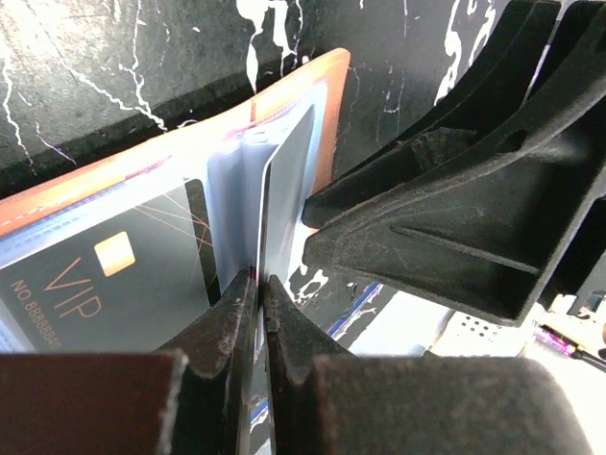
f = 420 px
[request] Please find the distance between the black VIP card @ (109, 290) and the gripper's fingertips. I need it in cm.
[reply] 5.1
